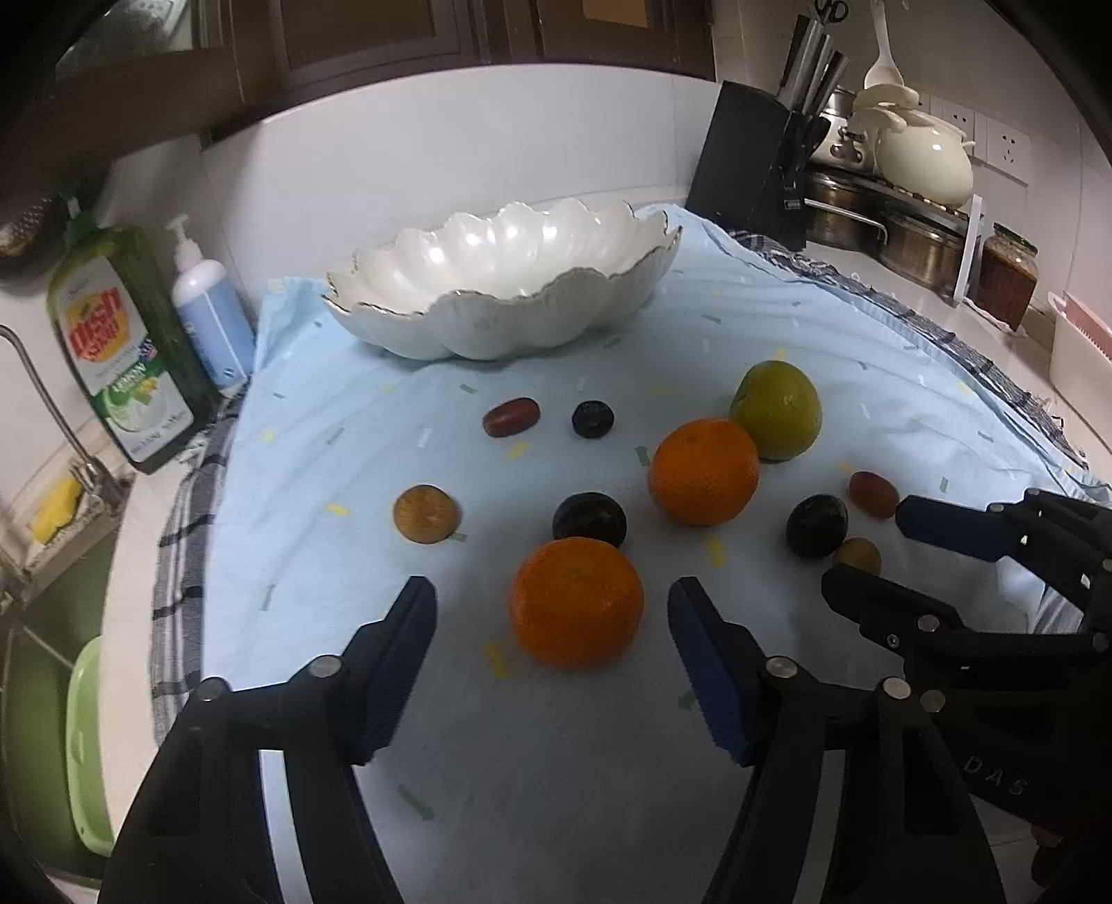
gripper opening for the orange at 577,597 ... 43 mm
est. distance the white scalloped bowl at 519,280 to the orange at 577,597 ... 338 mm
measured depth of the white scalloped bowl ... 378 mm
